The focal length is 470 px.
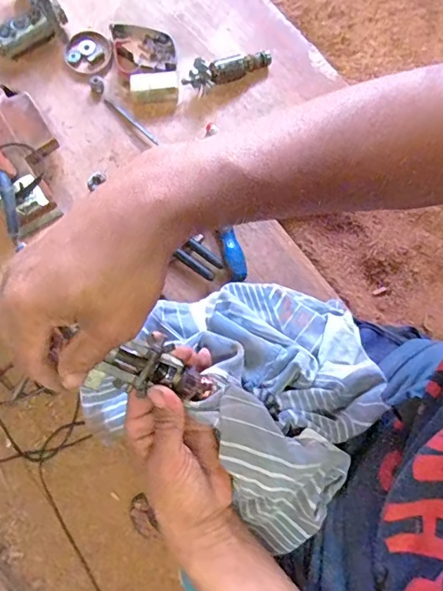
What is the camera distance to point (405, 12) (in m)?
0.825

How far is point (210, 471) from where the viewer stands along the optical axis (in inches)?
15.58

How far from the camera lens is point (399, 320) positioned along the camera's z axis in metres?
0.762

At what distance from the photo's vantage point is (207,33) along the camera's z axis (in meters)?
0.739

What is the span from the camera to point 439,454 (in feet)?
0.997

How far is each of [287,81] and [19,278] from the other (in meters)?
0.594

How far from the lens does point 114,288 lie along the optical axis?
0.262 meters

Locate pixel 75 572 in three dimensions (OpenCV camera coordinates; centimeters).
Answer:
(-36.1, 68.5, 117.0)

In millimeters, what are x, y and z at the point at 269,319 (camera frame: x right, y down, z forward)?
(49, 24, 476)

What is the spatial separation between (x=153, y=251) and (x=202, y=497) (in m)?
0.210

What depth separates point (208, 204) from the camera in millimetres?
258

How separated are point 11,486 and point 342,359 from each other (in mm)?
1110

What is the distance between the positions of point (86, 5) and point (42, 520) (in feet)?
3.792

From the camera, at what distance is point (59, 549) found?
1.185m

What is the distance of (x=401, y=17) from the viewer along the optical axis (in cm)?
82.0

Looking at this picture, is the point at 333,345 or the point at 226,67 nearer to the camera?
the point at 333,345

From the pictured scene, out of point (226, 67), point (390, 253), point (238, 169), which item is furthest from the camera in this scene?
point (390, 253)

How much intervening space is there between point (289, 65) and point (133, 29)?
0.243 m

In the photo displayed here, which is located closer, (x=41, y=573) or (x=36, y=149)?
(x=36, y=149)

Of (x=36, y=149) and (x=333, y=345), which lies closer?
(x=333, y=345)

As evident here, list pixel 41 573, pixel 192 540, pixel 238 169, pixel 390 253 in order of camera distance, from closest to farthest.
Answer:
pixel 238 169, pixel 192 540, pixel 390 253, pixel 41 573

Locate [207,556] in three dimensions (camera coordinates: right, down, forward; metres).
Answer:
(-0.011, 0.199, 0.361)

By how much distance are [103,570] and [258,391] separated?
1.000 meters
